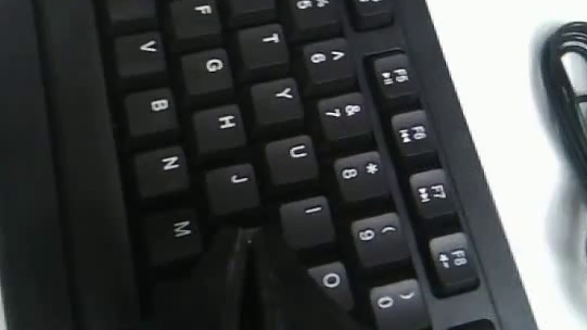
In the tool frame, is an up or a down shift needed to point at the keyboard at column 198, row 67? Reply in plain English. To aim directly at the keyboard at column 198, row 67, the end effector must shift, in its own frame, up.
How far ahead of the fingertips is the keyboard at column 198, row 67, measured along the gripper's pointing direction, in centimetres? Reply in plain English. The along-axis distance from the fingertips to the keyboard at column 198, row 67 works out to 6 cm.
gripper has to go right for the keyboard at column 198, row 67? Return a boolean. false
